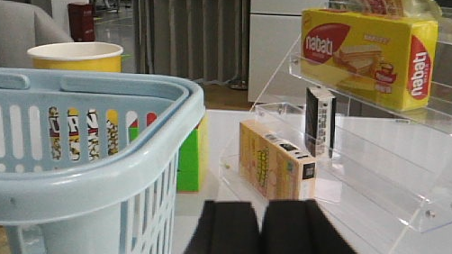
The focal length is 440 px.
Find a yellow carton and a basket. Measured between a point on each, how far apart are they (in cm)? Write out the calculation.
Yellow carton: at (375, 57), depth ≈ 48.1 cm
Basket: at (69, 209), depth ≈ 21.1 cm
Offset in the image plane ≈ 24.5 cm
Depth offset = 48.1 − 21.1 = 27.0 cm
Distance = √(offset in the image plane² + depth offset²) = √(24.5² + 27.0²) = 36.5 cm
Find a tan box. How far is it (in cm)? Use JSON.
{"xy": [279, 168], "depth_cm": 52.1}
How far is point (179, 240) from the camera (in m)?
0.49
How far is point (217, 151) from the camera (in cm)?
73.3
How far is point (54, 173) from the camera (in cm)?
21.4
